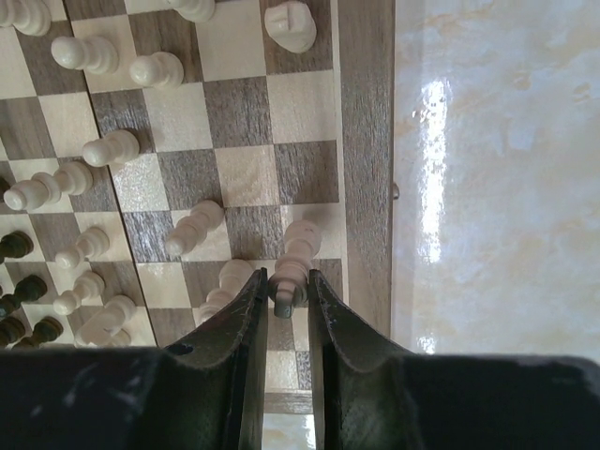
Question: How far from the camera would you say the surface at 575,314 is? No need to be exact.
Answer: approximately 22 centimeters

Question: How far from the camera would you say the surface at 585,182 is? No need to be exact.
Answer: approximately 19 centimeters

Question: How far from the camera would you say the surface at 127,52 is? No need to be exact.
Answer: approximately 17 centimeters

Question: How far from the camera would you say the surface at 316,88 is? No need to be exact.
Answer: approximately 16 centimeters

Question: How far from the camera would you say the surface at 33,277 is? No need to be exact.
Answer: approximately 22 centimeters

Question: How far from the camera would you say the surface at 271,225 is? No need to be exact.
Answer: approximately 19 centimeters

